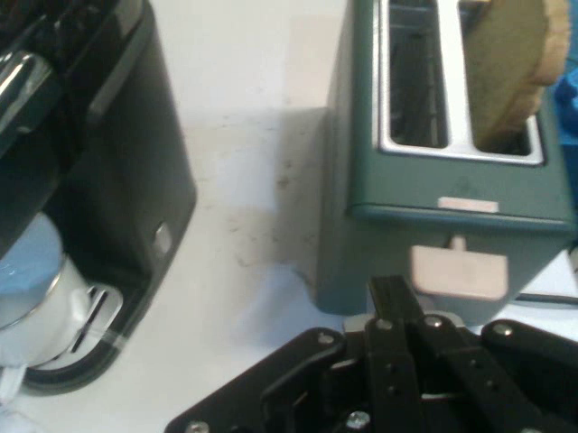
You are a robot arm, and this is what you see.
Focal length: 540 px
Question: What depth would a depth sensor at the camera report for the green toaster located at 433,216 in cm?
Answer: 29.7 centimetres

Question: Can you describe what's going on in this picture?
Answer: A black machine with a white cup in it stands on the left, and a green toaster with a slice of bread sticking out of one slot is on the right. A black gripper reaches in from the bottom edge, close to the toaster's lever.

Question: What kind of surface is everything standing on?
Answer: Everything is standing on a white, flat surface that looks like a countertop or table.

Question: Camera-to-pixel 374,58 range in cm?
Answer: 35.5 centimetres

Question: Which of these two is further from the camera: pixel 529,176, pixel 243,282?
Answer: Pixel 243,282

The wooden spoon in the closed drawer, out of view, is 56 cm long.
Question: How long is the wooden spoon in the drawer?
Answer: 56 cm

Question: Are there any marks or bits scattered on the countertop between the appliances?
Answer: Yes, there are small brownish specks that look like crumbs scattered on it.

